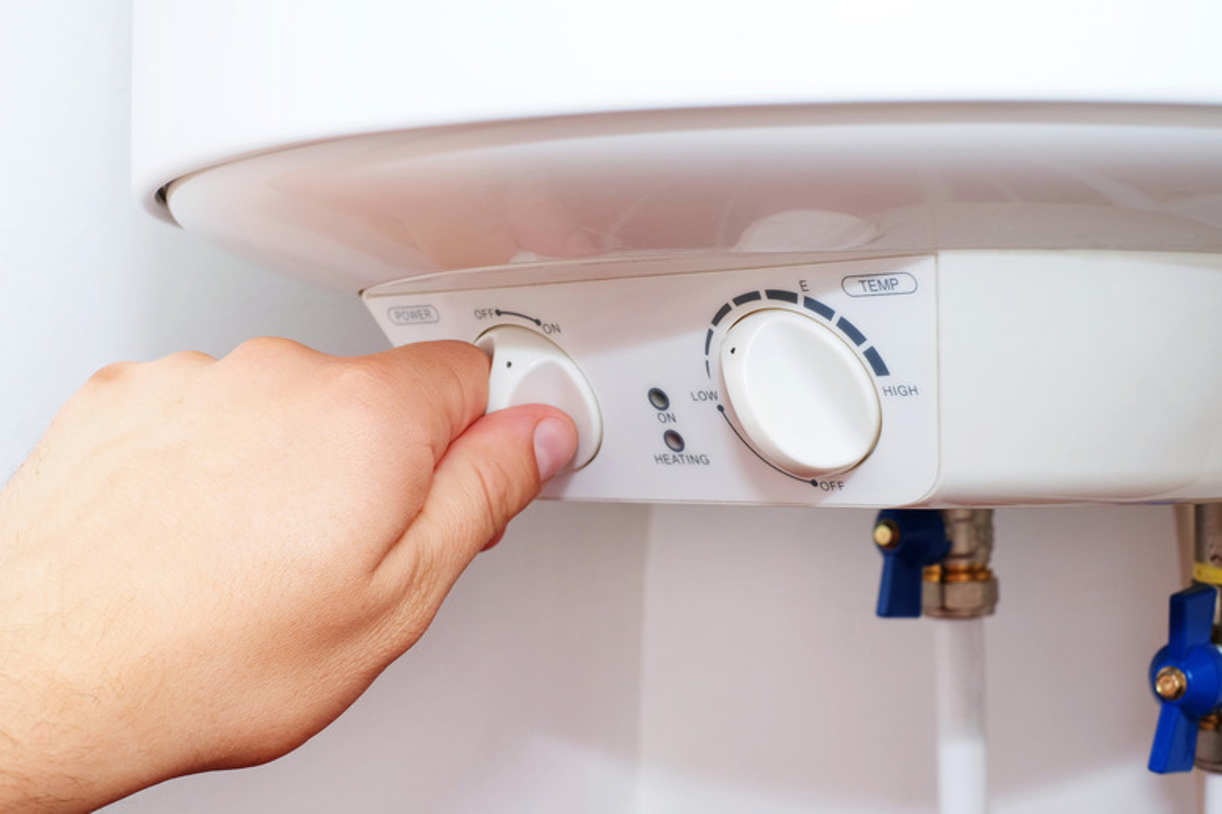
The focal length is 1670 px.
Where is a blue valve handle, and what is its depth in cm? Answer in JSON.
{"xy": [909, 559], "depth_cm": 59.4}
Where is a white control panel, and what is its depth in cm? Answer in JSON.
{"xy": [718, 379], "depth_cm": 42.4}
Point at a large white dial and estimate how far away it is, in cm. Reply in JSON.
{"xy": [799, 393], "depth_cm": 40.9}
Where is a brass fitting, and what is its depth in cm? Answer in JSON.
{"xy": [962, 569], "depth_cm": 59.4}
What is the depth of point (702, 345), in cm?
42.6
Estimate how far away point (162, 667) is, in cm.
37.5
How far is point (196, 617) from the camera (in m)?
0.379
